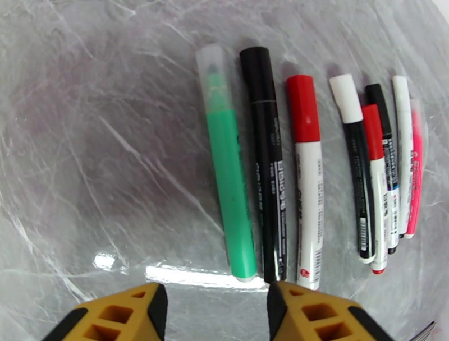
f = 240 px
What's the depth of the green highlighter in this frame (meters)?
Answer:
0.120m
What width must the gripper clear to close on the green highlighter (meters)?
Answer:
0.014m
